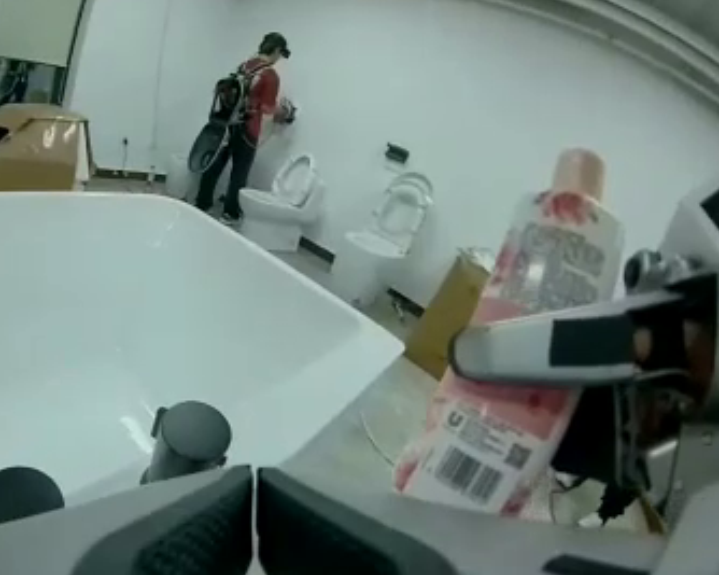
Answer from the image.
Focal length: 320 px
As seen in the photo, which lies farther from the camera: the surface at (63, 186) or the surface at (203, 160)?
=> the surface at (203, 160)
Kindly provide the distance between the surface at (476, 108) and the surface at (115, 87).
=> about 313 centimeters
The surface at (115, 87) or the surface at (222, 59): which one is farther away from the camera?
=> the surface at (222, 59)
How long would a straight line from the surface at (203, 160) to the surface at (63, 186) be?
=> about 149 centimeters
